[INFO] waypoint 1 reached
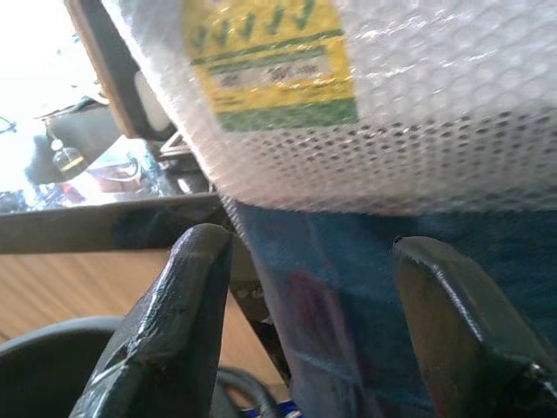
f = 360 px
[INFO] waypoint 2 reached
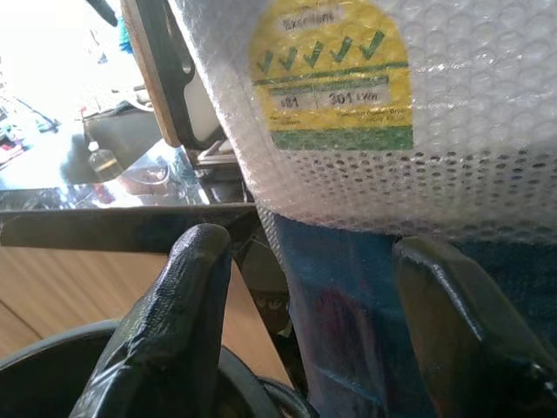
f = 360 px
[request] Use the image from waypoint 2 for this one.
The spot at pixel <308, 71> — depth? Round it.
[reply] 7 in
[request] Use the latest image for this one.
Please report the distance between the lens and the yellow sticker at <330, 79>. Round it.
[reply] 7 in
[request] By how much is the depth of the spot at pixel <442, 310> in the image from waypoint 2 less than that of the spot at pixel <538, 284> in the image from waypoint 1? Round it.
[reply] 6 in
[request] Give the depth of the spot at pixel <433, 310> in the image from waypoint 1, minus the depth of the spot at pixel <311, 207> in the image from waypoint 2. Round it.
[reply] -7 in
